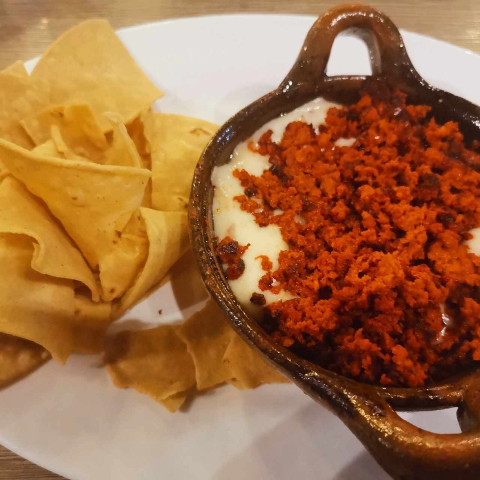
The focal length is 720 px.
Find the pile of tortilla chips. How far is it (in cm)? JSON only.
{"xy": [186, 359], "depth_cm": 29.4}
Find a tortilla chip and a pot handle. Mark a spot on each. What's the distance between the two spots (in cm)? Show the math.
Tortilla chip: pixel (96, 72), depth ~ 34.1 cm
Pot handle: pixel (364, 29), depth ~ 30.0 cm
Offset across the image ~ 12.1 cm
Depth offset = 34.1 - 30.0 = 4.1 cm
Distance = sqrt(offset across the image**2 + depth offset**2) = sqrt(12.1**2 + 4.1**2) = 12.8 cm
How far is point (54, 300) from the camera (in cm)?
28.9
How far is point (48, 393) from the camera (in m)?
0.281
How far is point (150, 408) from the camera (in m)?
0.282
